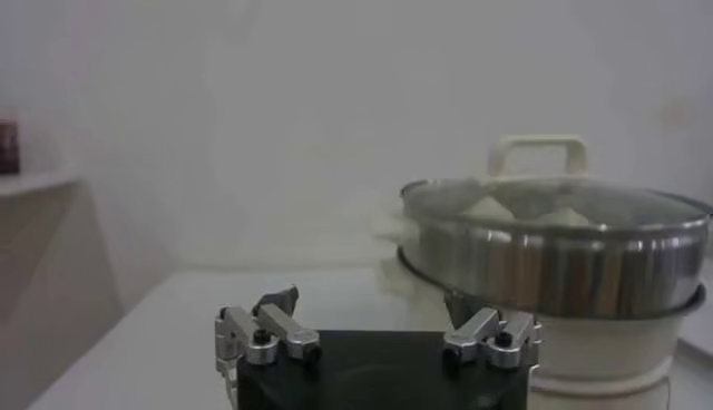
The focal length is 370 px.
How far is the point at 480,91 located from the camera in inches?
28.40

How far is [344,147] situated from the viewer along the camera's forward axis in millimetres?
728

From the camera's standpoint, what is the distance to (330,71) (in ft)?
2.277

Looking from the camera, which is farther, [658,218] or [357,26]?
[357,26]

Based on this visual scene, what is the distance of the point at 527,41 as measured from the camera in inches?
27.85

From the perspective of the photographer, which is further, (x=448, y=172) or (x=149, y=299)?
(x=448, y=172)

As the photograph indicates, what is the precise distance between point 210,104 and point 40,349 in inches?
25.41

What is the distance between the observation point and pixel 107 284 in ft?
2.495

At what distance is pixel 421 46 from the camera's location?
69.5cm

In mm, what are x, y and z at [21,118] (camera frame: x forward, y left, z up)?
(679, 630, 164)

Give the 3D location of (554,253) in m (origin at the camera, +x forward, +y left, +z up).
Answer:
(0.298, -0.160, -0.038)

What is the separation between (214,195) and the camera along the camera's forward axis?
28.82 inches

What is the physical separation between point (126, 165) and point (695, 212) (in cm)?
85.4

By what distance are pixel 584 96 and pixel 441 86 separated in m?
0.296

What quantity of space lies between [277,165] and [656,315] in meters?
0.614

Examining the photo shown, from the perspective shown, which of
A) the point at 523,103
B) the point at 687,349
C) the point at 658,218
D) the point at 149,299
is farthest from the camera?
the point at 523,103

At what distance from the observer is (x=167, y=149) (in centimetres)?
70.7

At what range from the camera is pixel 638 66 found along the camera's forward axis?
0.731 m

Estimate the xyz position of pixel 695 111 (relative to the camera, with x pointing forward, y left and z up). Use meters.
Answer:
(0.756, -0.702, 0.196)

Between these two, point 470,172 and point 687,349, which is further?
point 470,172

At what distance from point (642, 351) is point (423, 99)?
0.535 meters

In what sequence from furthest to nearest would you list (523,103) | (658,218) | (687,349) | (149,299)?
(523,103), (149,299), (687,349), (658,218)

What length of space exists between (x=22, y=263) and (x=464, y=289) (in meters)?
0.881
